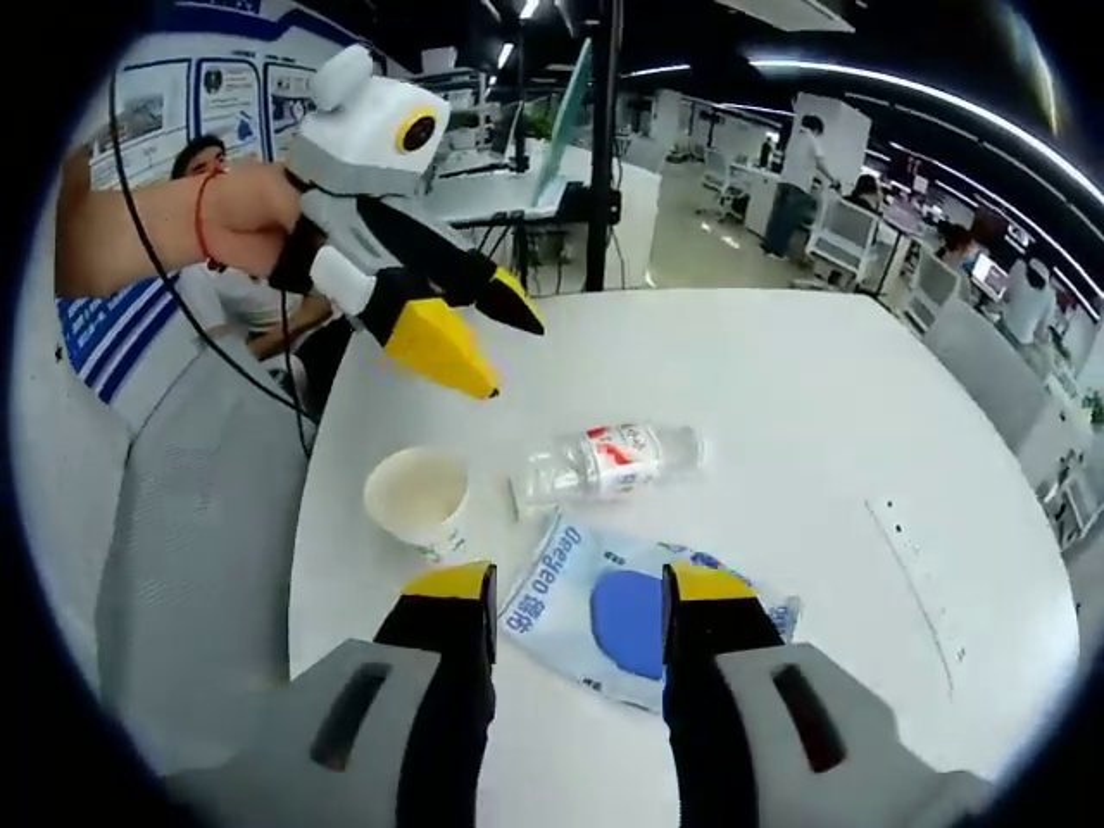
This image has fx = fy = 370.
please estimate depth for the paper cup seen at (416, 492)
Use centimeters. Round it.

22 centimeters.

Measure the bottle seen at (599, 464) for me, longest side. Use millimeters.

167 millimeters.

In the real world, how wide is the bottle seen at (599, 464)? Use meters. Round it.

0.06 meters.

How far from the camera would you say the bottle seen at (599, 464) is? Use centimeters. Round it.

27 centimeters.

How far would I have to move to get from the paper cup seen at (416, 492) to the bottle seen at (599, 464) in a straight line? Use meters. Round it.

0.13 meters.

